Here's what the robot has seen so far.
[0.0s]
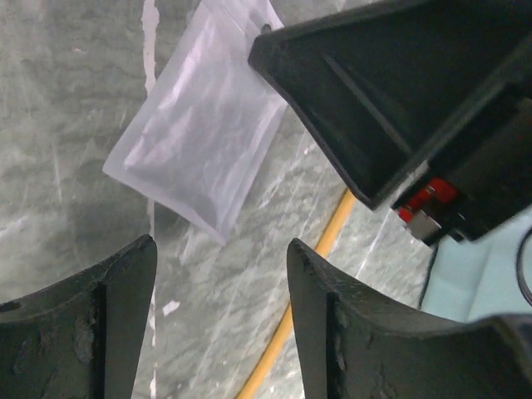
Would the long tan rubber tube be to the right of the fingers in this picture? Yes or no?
Yes.

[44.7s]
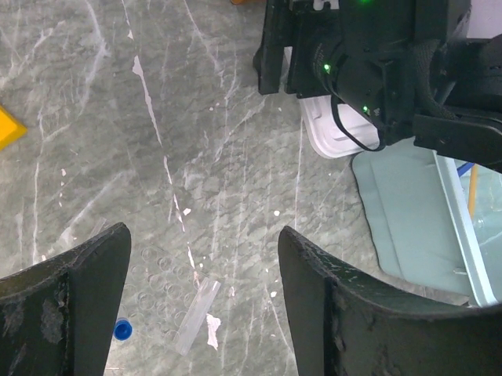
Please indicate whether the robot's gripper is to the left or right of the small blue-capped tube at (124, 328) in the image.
Right.

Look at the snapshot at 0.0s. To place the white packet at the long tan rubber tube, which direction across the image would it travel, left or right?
Right.

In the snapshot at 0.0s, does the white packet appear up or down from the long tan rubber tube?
Up.

